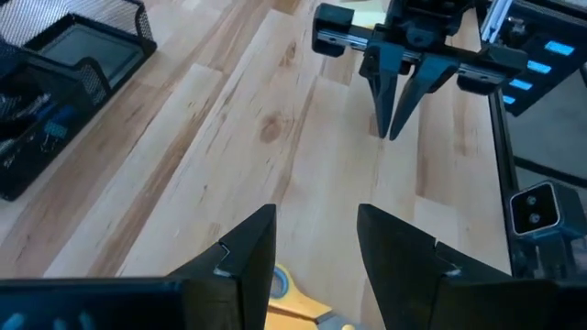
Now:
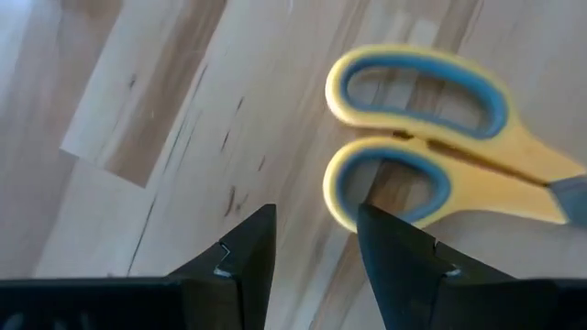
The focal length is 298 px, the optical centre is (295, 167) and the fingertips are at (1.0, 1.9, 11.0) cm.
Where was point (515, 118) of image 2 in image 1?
[292, 285]
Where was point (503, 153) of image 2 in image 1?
[290, 305]
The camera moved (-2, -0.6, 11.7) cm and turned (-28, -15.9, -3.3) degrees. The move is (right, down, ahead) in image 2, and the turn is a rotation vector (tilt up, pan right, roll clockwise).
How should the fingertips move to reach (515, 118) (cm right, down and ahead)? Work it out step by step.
Same point in image 1: (292, 285)
Lens distortion: small
Without the rotation = (292, 285) rotated by (28, 15.9, 3.3) degrees = (373, 136)
Disparity in x = 373 - 515 = -142 px
Pixels from centre = 373 - 295 = 78 px
Depth = (focal length * move right - pixels from centre * move ahead) / disparity = (298 * (-2) - 78 * 11.7) / (-142) = (-596 - 912.6) / (-142) = -1508.6 / (-142) = 10.6 cm
Right of the camera = (x - centre x) * depth / focal length = (515 - 295) * 10.6 / 298 = 7.8 cm
Down from the camera = (y - centre y) * depth / focal length = (118 - 167) * 10.6 / 298 = -1.7 cm
From the fingertips = (right, down, depth) - fingertips = (7.8, -1.7, 10.6) - (1.0, 1.9, 11.0) = (6.8, -3.6, -0.4) cm
If I closed now, would that point be between the fingertips? no
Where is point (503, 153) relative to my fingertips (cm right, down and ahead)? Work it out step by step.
Same point in image 1: (290, 305)
Lens distortion: small
Without the rotation = (290, 305) rotated by (28, 15.9, 3.3) degrees = (369, 153)
Disparity in x = 369 - 503 = -134 px
Pixels from centre = 369 - 295 = 74 px
Depth = (focal length * move right - pixels from centre * move ahead) / disparity = (298 * (-2) - 74 * 11.7) / (-134) = (-596 - 865.8) / (-134) = -1461.8 / (-134) = 10.9 cm
Right of the camera = (x - centre x) * depth / focal length = (503 - 295) * 10.9 / 298 = 7.6 cm
Down from the camera = (y - centre y) * depth / focal length = (153 - 167) * 10.9 / 298 = -0.5 cm
From the fingertips = (right, down, depth) - fingertips = (7.6, -0.5, 10.9) - (1.0, 1.9, 11.0) = (6.6, -2.4, -0.1) cm
If I closed now, would that point be between the fingertips? no
